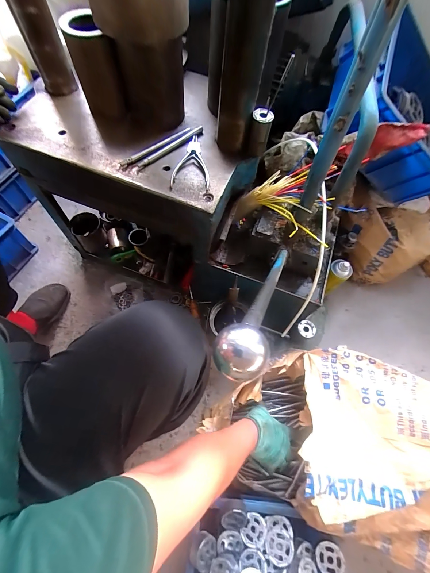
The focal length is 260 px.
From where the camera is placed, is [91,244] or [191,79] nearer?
[191,79]

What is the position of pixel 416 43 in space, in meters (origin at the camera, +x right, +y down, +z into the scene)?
(0.479, -0.578, 0.613)

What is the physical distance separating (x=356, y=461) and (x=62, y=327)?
821mm

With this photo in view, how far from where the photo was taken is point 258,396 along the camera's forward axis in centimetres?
63.1

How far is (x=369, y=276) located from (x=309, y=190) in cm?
55.8

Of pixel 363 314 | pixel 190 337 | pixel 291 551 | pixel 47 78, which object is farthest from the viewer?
pixel 363 314

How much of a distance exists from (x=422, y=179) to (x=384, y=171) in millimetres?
105

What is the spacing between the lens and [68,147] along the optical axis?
0.501 metres

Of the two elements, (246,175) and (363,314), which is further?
(363,314)

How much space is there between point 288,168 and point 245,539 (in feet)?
2.595

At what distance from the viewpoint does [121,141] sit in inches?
21.24

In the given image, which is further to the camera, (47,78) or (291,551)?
(47,78)

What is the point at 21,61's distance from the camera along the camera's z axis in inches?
30.93

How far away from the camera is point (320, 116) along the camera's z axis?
2.072 ft

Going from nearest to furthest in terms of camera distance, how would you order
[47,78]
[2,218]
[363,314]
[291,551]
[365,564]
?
[291,551]
[47,78]
[365,564]
[2,218]
[363,314]

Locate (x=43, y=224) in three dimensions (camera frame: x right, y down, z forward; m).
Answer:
(-0.635, -0.230, 0.956)

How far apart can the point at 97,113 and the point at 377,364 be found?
0.818 metres

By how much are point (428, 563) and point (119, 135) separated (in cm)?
98.9

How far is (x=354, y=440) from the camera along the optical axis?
51.1 centimetres

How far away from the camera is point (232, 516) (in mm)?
506

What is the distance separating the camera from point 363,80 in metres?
0.321

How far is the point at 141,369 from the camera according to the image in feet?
1.011

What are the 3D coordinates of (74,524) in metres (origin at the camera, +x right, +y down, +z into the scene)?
(-0.103, 0.175, 0.190)
